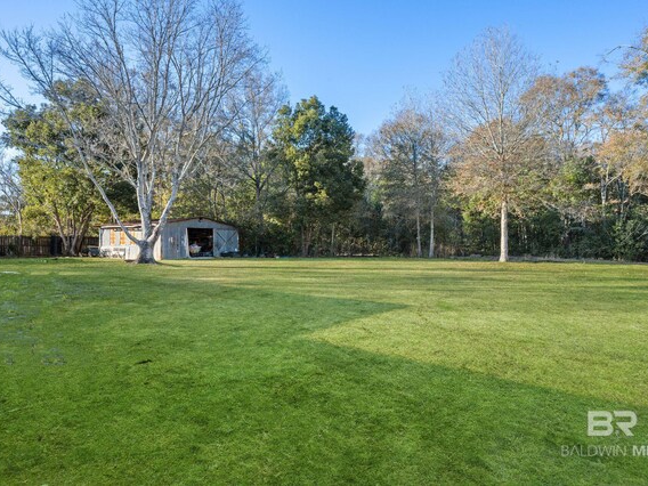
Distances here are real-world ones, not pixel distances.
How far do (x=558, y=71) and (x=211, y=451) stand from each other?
3074 centimetres

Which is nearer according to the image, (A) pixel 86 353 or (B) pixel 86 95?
(A) pixel 86 353

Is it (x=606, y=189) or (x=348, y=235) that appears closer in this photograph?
(x=606, y=189)

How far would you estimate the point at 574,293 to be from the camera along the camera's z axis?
7382mm

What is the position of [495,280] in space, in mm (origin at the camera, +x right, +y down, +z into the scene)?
(4317, 931, 10119)

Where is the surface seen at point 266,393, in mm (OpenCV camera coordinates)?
(-362, 949, 2595)

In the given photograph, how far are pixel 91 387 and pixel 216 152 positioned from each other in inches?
944

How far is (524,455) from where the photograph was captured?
1.88 metres

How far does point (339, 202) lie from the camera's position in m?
27.7

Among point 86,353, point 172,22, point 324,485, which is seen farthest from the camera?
point 172,22

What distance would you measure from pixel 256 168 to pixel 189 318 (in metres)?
24.3

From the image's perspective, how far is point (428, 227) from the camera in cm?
3028

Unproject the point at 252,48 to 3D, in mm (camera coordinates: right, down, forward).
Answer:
(-2972, -8146, 17196)

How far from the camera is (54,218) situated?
26506 millimetres

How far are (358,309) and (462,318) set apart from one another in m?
1.34

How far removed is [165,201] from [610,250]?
29.4 metres

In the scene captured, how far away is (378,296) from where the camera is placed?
690cm

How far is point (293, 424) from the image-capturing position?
7.11ft

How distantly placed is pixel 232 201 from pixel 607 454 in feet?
100

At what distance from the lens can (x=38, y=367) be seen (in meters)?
3.04

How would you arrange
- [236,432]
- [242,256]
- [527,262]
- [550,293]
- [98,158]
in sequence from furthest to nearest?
[242,256] → [98,158] → [527,262] → [550,293] → [236,432]

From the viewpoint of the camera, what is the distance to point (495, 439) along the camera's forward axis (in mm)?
2007

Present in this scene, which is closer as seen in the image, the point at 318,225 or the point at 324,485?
the point at 324,485
